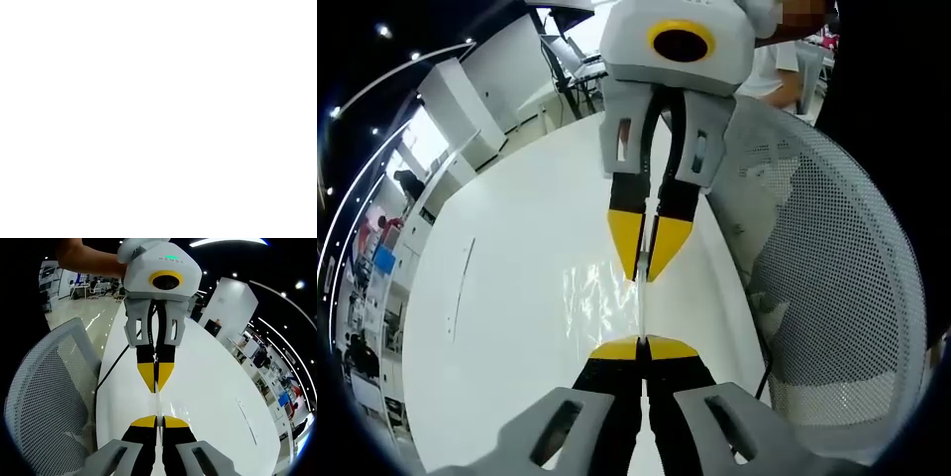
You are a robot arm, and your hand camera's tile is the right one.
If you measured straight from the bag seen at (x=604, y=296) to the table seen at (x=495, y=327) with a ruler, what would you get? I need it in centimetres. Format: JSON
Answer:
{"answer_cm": 22.5}
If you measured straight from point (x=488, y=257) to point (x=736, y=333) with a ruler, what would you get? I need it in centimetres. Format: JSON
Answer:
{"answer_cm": 49.5}
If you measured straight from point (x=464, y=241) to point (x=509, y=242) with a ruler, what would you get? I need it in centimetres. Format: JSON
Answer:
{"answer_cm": 25.2}
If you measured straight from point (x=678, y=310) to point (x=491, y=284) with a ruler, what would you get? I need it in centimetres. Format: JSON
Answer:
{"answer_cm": 36.6}
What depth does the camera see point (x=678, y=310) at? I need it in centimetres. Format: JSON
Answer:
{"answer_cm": 23.6}
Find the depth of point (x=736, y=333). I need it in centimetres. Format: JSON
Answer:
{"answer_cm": 20.1}
